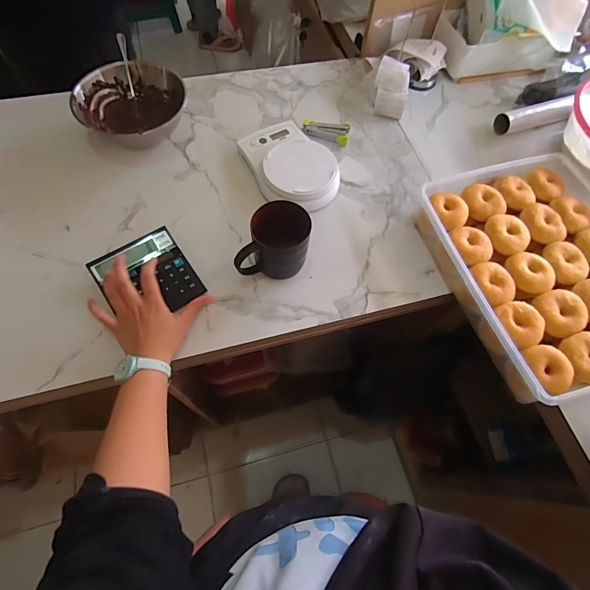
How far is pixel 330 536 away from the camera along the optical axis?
23.7 cm

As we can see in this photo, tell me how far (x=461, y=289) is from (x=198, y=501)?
101.4cm

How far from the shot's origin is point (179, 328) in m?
0.502

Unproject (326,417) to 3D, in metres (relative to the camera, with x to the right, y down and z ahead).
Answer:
(0.104, 0.411, 1.208)

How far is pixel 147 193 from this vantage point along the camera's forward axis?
61.5cm

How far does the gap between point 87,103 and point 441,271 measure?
26.63 inches

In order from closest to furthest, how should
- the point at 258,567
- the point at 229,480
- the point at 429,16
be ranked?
the point at 258,567 < the point at 429,16 < the point at 229,480

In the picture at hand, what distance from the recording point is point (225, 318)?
52.9 cm

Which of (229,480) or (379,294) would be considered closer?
(379,294)

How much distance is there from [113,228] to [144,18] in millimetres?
2079

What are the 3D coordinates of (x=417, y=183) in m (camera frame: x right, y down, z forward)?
(0.225, -0.205, 0.664)

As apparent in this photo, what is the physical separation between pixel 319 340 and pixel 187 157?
517 mm

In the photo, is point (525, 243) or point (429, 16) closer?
point (525, 243)

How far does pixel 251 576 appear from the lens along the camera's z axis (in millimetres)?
215

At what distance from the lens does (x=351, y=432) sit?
3.937 ft

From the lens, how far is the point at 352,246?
59.1 cm

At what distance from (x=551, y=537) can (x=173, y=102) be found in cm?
91.1

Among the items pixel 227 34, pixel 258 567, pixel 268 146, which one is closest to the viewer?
pixel 258 567

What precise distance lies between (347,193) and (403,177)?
0.118 metres

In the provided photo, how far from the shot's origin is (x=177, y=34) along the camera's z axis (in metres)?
2.100

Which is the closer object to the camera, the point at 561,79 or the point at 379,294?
the point at 379,294

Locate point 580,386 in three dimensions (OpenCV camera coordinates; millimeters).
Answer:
(368, 117, 465)

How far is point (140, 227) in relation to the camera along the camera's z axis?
58.8cm
